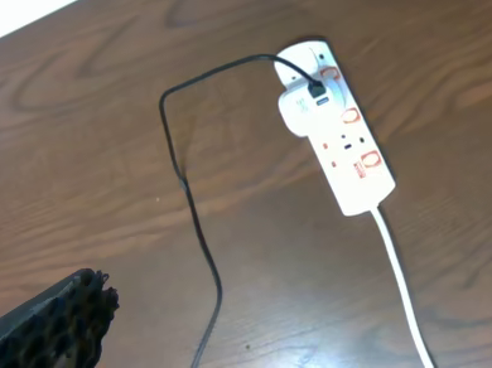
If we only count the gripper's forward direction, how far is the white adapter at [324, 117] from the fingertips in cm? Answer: Roughly 34.5 centimeters
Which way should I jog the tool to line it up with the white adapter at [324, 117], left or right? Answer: Right
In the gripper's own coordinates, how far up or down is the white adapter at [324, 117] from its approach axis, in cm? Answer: Down by 9.3 centimeters
